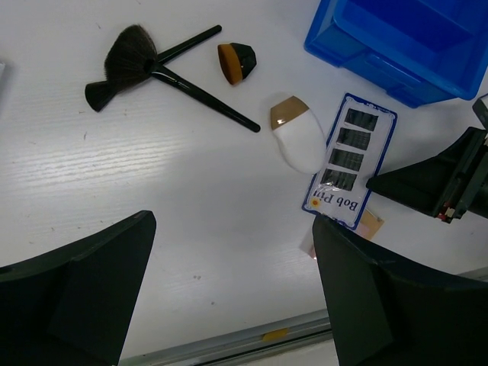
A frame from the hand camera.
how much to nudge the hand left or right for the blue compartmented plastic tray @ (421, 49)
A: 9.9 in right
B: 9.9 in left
A: 9.9 in right

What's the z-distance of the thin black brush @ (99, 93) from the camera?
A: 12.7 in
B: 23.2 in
A: 12.7 in

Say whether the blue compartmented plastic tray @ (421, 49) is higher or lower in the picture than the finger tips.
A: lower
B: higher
B: higher

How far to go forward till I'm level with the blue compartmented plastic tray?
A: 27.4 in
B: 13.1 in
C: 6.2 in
B: 13.1 in

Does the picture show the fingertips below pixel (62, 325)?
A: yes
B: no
B: no

